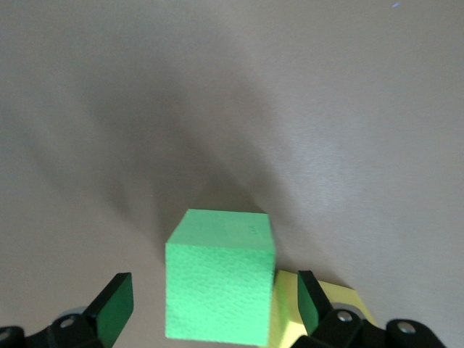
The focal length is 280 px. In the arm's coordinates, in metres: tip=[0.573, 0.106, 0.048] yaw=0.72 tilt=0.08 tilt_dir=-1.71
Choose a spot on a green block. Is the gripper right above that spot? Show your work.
Green block: pixel (221, 282)
Where the gripper would land: (215, 277)
Error right in the picture ≈ 0.004 m
Error up in the picture ≈ 0.000 m
Picture right, in the arm's axes = (cos(yaw), sin(yaw)) = (cos(0.72), sin(0.72)) = (0.752, 0.659)
Picture up, in the arm's axes = (-sin(yaw), cos(yaw)) = (-0.659, 0.752)
Move = error right × picture right + error up × picture up = 0.004 × (0.752, 0.659) + 0.000 × (-0.659, 0.752) = (0.003, 0.003) m
Target = tip + move = (0.573, 0.106) + (0.003, 0.003) = (0.576, 0.109) m
Length of the move = √(0.003² + 0.003²) = 0.004 m
Lined up (within 0.02 m)? 0.004 < 0.02, so yes
